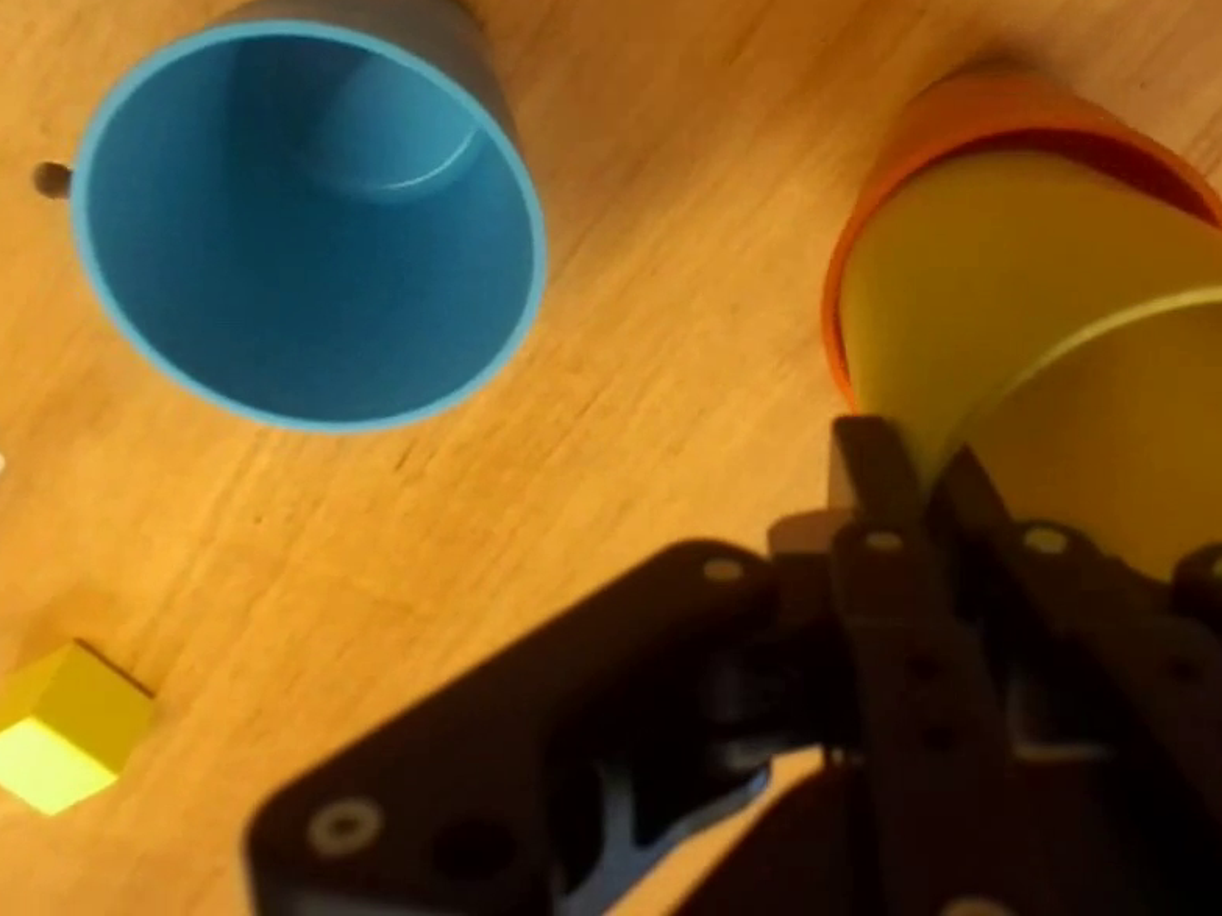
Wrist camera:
If someone looked at this image through the back of the sheet, on which side of the blue cup seen at (300, 195) would they see the yellow cup seen at (1188, 406), left or right? -> Left.
Which direction should the blue cup seen at (300, 195) be nudged, right or left, to bring it sideways toward the yellow cube seen at (64, 723) in the picture? -> Left.
If the wrist camera were aimed at the yellow cube seen at (64, 723), which way should it pan to aim at the yellow cup seen at (1188, 406), right or left? -> Right.
If the image is covered over from the bottom upward, is the yellow cup seen at (1188, 406) hidden before the blue cup seen at (300, 195)? -> Yes.
In a Cartesian frame with y pointing up over the image, would subtracting the y of the yellow cube seen at (64, 723) from the y of the blue cup seen at (300, 195) give a positive or negative number? -> Positive.
If you scatter-plot the objects' pixel coordinates on matplotlib's default y-up axes without inverting them, which of the yellow cup seen at (1188, 406) or the yellow cube seen at (64, 723) is plotted higher? -> The yellow cube.
